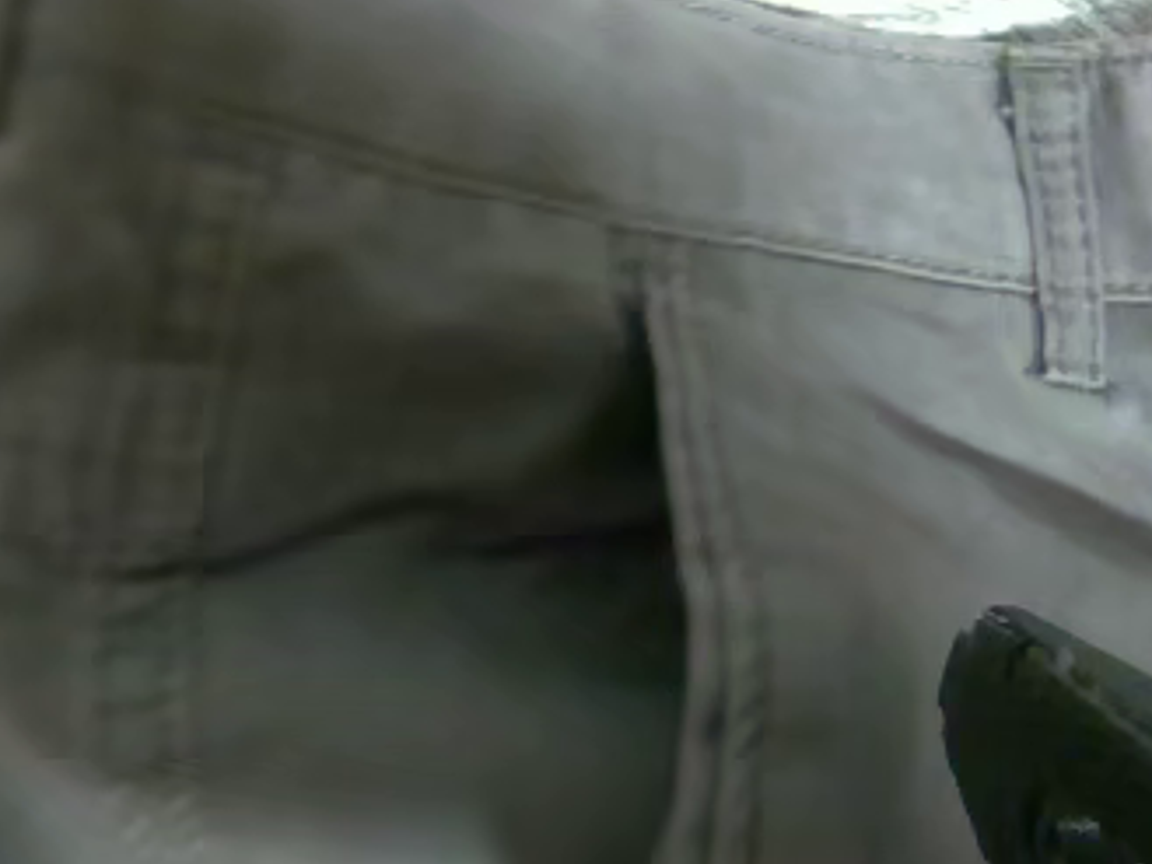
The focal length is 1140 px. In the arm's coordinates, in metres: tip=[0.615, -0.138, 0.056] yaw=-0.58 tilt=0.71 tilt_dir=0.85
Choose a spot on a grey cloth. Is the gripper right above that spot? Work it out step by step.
Grey cloth: at (572, 334)
Where the gripper would land: (372, 630)
Gap right in the image ~ 0.026 m
Gap up in the image ~ 0.040 m
Image right, in the arm's axes = (cos(yaw), sin(yaw)) = (cos(-0.58), sin(-0.58)) = (0.836, -0.548)
Image up, in the arm's axes = (-sin(yaw), cos(yaw)) = (0.548, 0.836)
Move = gap right * image right + gap up * image up = 0.026 * (0.836, -0.548) + 0.040 * (0.548, 0.836) = (0.044, 0.019) m
New position = tip + move = (0.615, -0.138) + (0.044, 0.019) = (0.659, -0.119) m
Distance to move = sqrt(0.044**2 + 0.019**2) = 0.048 m
Lined up (within 0.02 m)? 0.048 >= 0.02, so no
